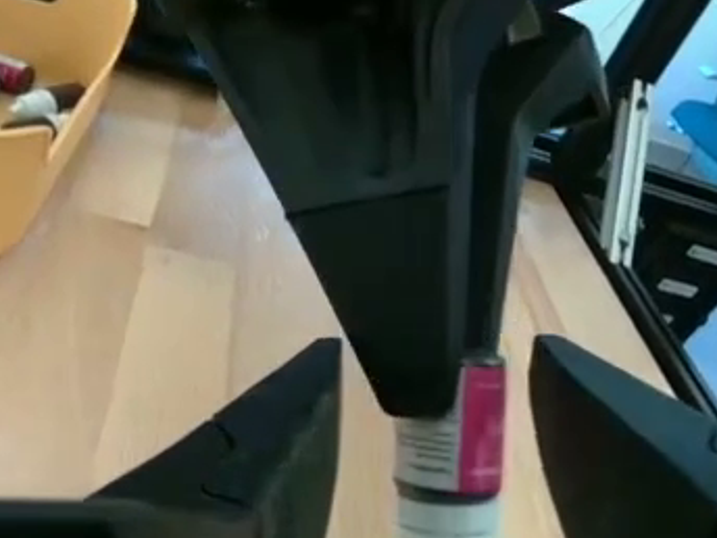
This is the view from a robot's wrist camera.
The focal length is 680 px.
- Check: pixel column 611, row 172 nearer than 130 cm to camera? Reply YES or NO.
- YES
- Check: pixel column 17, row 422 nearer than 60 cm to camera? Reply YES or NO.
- YES
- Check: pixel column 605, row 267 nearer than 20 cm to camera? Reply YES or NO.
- NO
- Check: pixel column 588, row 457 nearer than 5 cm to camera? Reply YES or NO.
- NO
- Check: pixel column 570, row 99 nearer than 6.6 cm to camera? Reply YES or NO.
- NO
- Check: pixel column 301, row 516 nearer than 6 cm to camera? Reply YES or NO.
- NO
